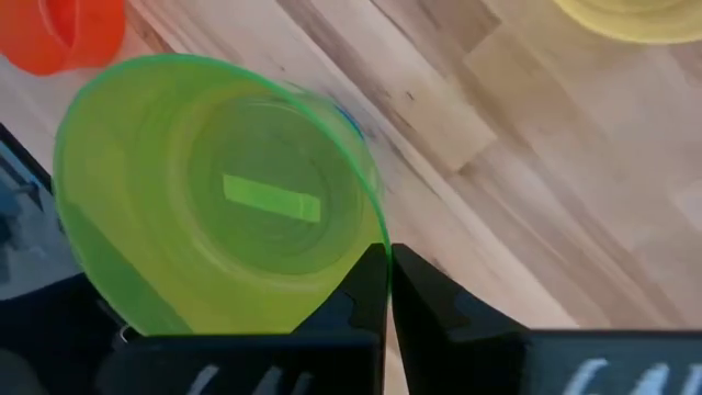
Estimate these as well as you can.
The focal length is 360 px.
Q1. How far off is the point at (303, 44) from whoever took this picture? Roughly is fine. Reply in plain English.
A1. The point at (303, 44) has a depth from the camera of 248 mm.

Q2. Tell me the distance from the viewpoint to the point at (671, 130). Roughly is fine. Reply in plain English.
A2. Seen from the camera, the point at (671, 130) lies at a depth of 194 mm.

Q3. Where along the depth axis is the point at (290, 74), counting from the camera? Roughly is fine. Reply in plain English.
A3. From where the picture was taken, the point at (290, 74) is about 258 mm away.

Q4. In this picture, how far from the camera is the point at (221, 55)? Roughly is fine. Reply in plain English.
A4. The point at (221, 55) is at a depth of 275 mm.

